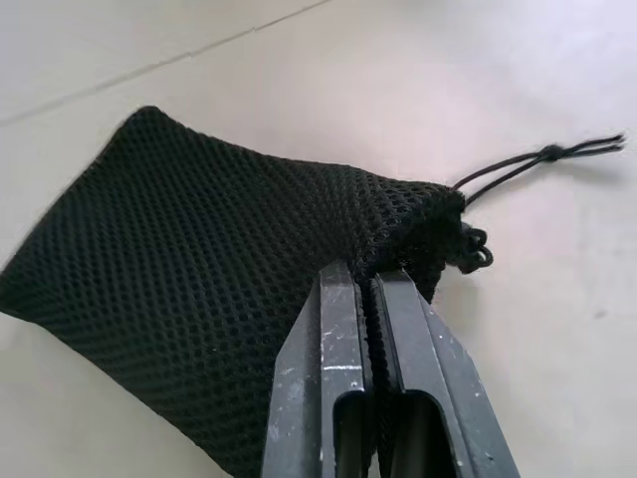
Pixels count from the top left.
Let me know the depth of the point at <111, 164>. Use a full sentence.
Measured from the camera, the point at <111, 164> is 137 mm away.

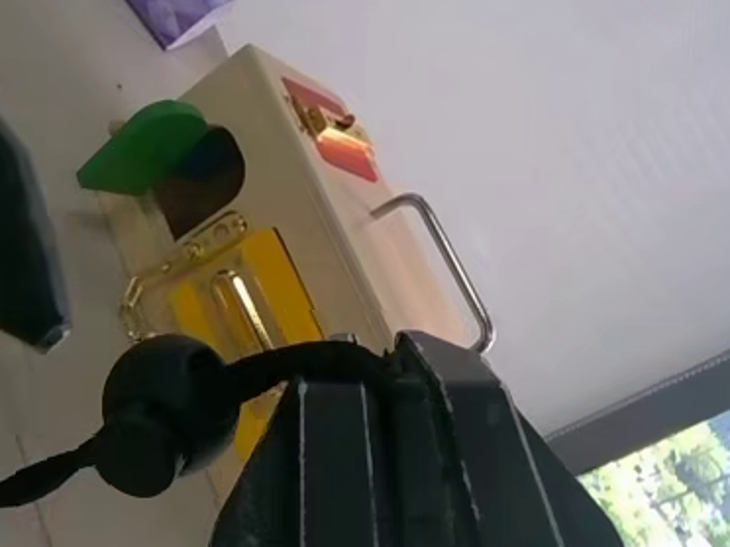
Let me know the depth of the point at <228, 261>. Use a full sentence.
Measured from the camera, the point at <228, 261> is 371 mm away.

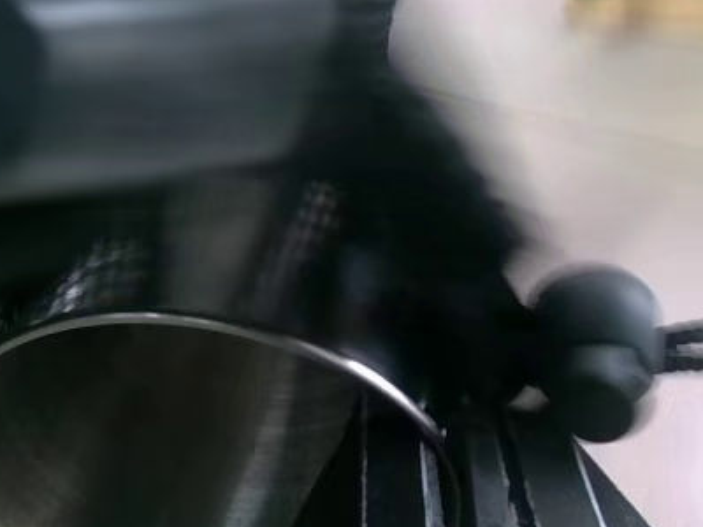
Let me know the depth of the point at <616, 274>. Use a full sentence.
Measured from the camera, the point at <616, 274> is 82 mm away.

